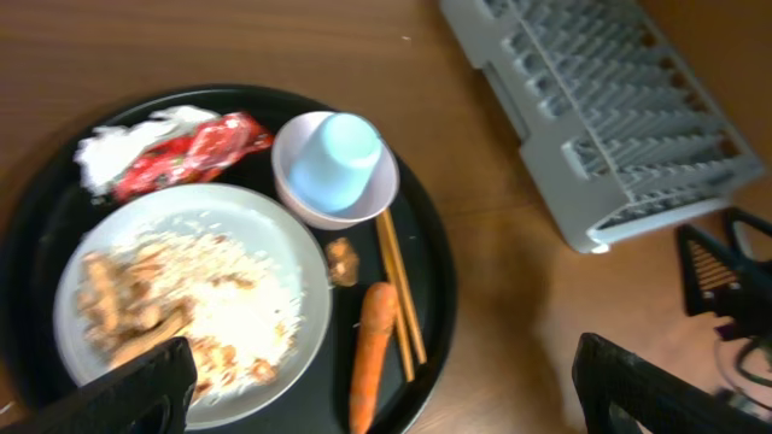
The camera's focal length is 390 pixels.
When the red wrapper is spotted before the carrot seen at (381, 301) during a straight side-to-side glance across the photo, toward which side, right or left, is the glance moving? -> right
Viewed in portrait after an anticlockwise quarter-turn, does the red wrapper lie toward the bottom or top? -> bottom
